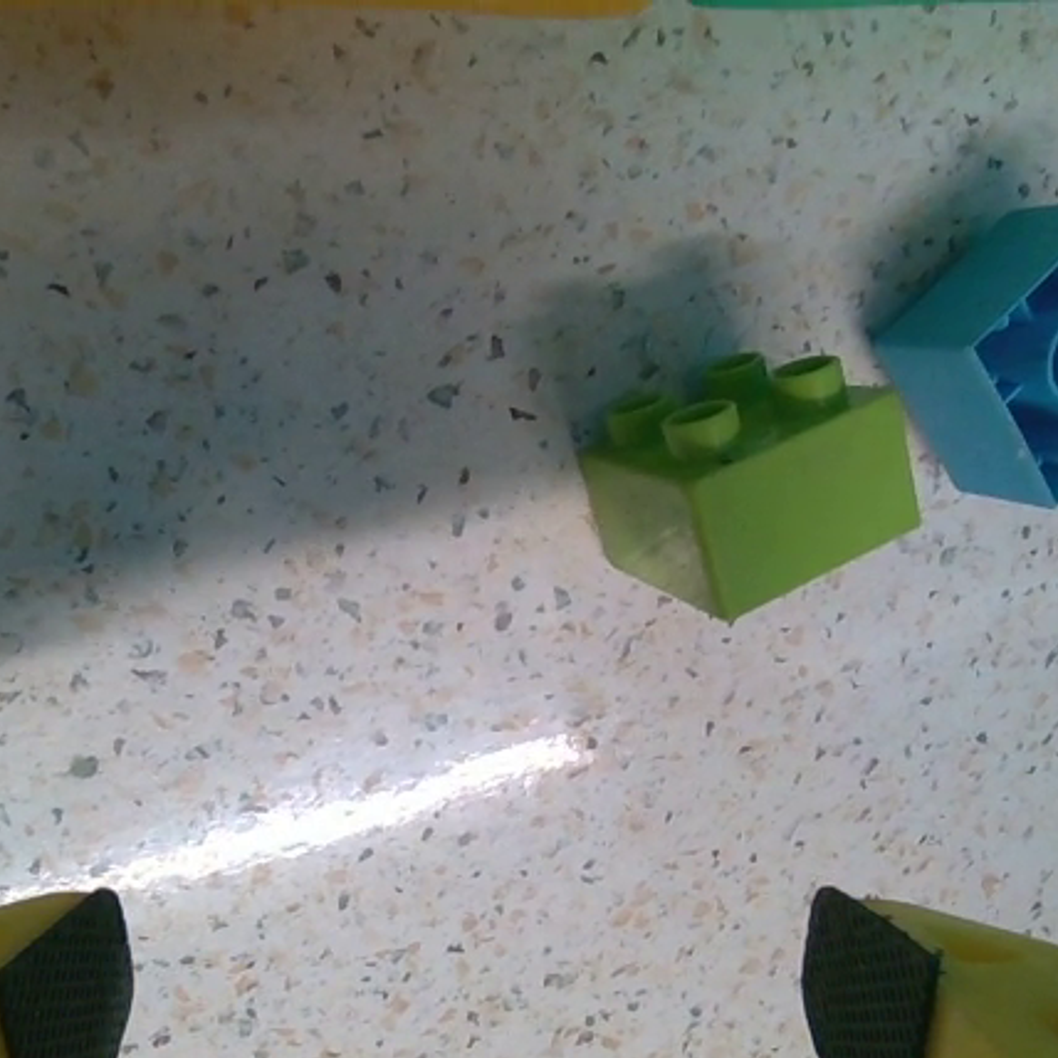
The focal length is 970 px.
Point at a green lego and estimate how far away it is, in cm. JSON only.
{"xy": [732, 495], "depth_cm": 11.6}
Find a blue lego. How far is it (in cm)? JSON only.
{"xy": [1044, 344], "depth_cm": 13.7}
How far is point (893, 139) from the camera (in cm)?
14.6
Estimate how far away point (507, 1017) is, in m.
0.165
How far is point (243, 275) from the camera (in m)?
0.121
